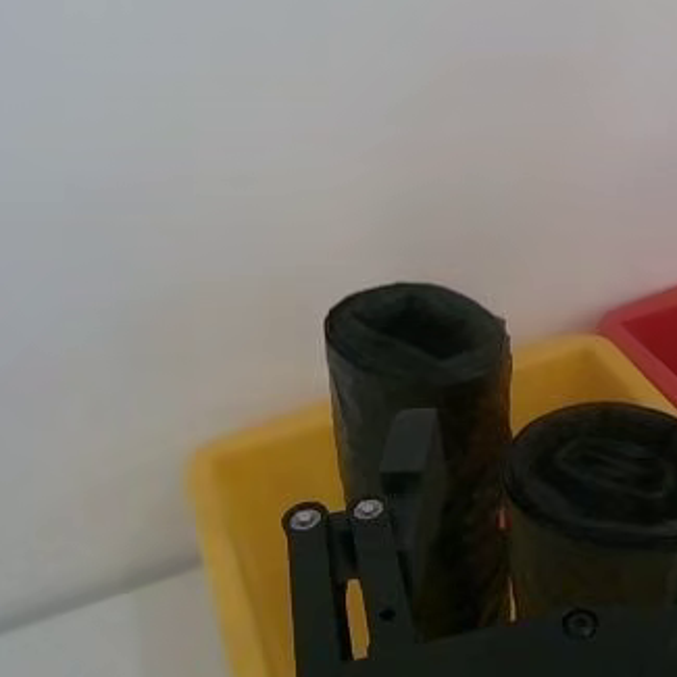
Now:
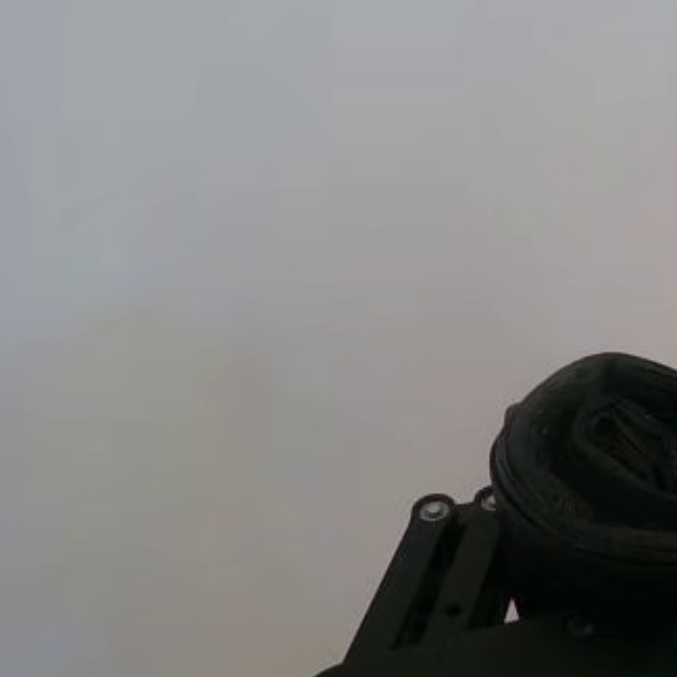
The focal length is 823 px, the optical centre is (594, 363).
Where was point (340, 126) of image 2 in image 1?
out of view
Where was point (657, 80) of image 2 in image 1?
out of view
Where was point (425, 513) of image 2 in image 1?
on the gripper
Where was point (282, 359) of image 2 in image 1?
out of view
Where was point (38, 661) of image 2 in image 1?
out of view
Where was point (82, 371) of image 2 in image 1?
out of view
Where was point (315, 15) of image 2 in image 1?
out of view
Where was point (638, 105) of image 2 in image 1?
out of view
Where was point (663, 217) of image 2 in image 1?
out of view
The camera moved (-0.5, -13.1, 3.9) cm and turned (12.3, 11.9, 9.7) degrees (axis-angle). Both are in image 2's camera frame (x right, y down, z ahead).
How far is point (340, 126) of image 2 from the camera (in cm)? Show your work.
Match in image 1: out of view, so can't triangulate
Estimated depth: about 25.3 cm
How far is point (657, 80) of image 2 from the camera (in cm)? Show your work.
Match in image 1: out of view, so can't triangulate
Estimated depth: about 35.3 cm
